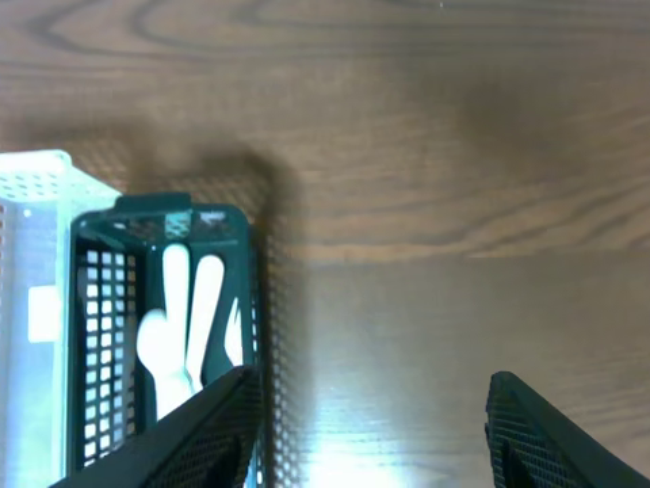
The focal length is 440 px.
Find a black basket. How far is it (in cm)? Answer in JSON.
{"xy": [123, 235], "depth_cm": 33.9}
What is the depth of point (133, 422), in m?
0.353
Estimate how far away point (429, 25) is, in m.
0.412
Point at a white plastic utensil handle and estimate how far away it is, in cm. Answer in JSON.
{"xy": [210, 266], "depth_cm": 37.4}
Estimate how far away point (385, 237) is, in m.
0.388
